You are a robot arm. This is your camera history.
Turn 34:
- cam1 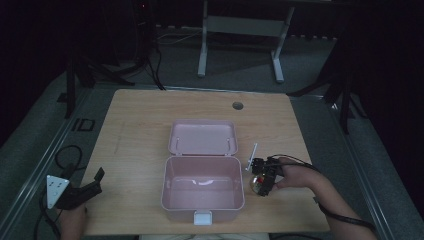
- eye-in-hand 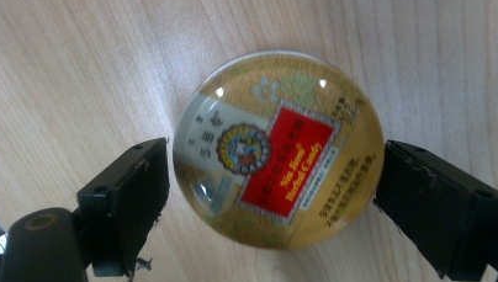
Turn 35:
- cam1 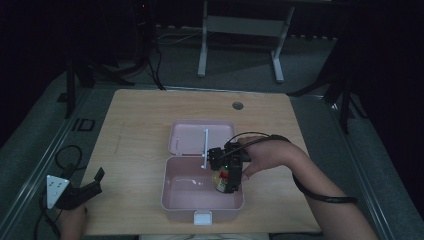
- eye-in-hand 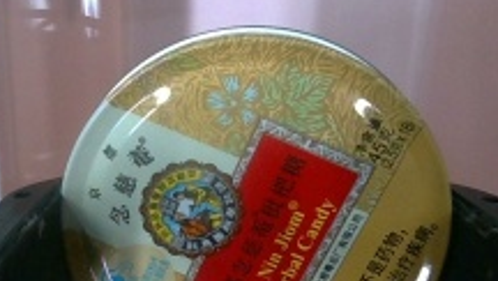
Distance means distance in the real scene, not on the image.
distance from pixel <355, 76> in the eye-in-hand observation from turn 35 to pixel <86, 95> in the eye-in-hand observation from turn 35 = 195 mm.
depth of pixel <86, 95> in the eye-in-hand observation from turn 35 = 250 mm.
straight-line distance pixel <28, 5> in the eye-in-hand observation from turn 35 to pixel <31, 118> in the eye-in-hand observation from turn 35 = 55 mm.
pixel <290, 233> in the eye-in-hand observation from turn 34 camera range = 85 mm.
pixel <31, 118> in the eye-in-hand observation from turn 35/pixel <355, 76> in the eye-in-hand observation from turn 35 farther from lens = Pixel <31, 118> in the eye-in-hand observation from turn 35.
